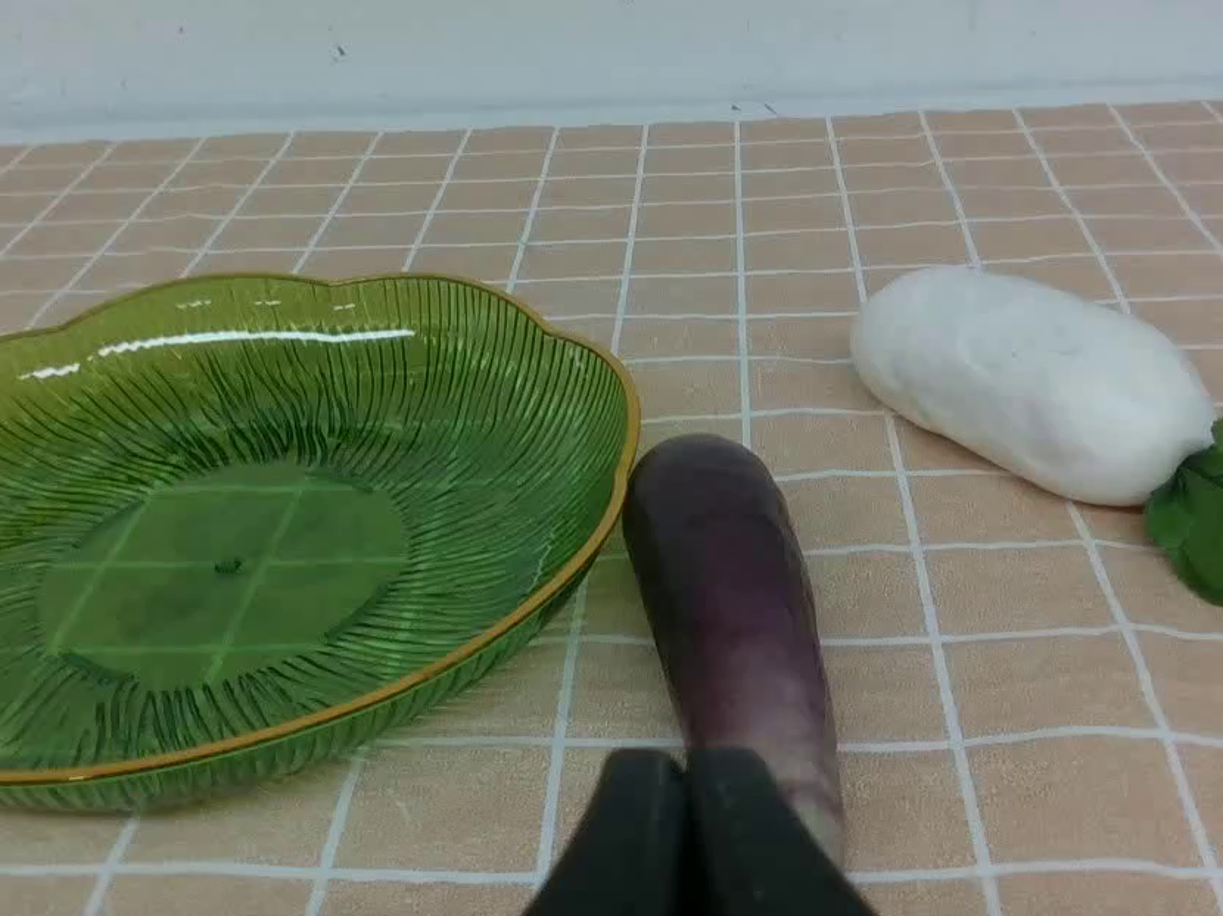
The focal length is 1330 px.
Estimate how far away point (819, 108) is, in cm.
72.9
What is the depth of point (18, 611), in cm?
38.5
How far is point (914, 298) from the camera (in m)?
0.44
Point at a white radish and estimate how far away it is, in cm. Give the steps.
Location: (1014, 365)
Edge pixels: (993, 463), (1075, 296)
Apparent span = √((1075 - 993)² + (463 - 296)²) = 186 px
Actual span ≈ 5.6 cm
Distance from the camera = focal length · actual span / apparent span = 1330 · 5.6 / 186 = 40.0 cm
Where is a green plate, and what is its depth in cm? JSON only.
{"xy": [176, 535], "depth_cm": 41.4}
